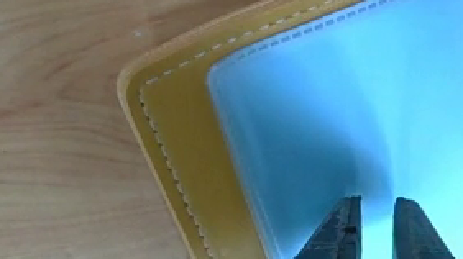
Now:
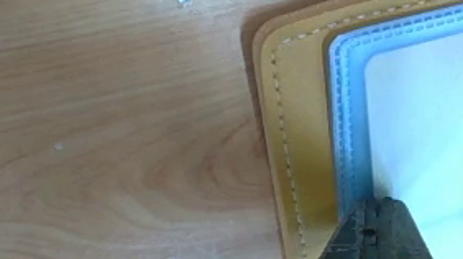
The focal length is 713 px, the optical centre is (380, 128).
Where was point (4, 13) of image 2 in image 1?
out of view
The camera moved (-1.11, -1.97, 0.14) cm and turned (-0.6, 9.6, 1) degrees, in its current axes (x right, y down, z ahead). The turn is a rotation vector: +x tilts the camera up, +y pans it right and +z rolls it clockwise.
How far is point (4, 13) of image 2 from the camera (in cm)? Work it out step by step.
In image 1: out of view, so can't triangulate
Estimated depth: about 9.9 cm
